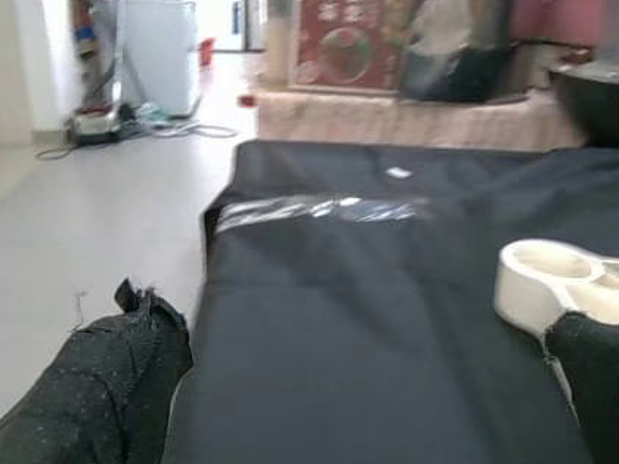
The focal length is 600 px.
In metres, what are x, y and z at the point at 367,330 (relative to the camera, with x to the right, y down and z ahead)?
(0.029, 0.050, 0.301)

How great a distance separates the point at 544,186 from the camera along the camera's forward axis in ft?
1.77

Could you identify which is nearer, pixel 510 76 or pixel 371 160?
pixel 371 160

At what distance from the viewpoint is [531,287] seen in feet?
0.98

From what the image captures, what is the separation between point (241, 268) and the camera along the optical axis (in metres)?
0.36

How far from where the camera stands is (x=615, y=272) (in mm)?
305

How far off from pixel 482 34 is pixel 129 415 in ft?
3.08

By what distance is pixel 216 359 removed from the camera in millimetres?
276

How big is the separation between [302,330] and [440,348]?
0.07 metres

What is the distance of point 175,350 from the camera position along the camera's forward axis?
100mm

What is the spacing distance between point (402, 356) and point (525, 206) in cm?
25.8

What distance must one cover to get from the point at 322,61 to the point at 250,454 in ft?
2.53

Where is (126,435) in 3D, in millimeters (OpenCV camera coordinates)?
(-23, 26, 77)

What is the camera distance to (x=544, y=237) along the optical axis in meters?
0.43

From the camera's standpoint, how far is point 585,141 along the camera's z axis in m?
0.75

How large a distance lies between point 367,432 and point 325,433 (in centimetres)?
1.6

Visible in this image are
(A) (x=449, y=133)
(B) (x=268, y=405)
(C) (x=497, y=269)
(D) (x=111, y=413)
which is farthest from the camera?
(A) (x=449, y=133)

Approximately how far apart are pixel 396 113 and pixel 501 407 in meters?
0.71

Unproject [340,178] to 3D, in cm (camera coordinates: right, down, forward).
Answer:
(2.8, -4.7, 53.3)

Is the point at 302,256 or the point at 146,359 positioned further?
the point at 302,256

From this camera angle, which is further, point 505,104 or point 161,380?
point 505,104

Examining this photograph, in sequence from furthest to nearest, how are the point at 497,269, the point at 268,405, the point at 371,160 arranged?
the point at 371,160 → the point at 497,269 → the point at 268,405

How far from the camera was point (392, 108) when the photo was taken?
35.79 inches
